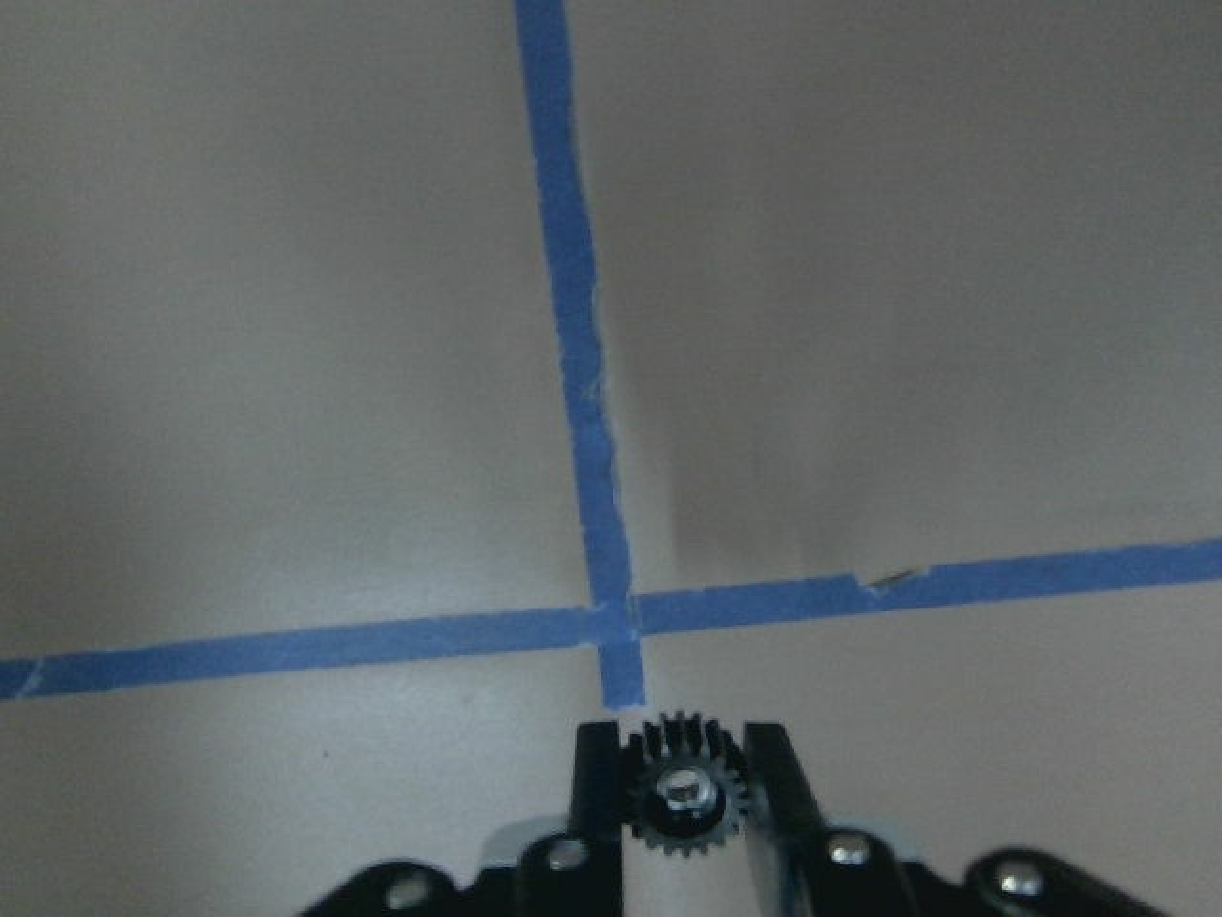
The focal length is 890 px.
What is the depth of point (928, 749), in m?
0.207
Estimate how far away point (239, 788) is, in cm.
21.4
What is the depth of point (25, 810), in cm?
21.7
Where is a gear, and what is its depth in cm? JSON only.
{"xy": [684, 768], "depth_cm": 13.9}
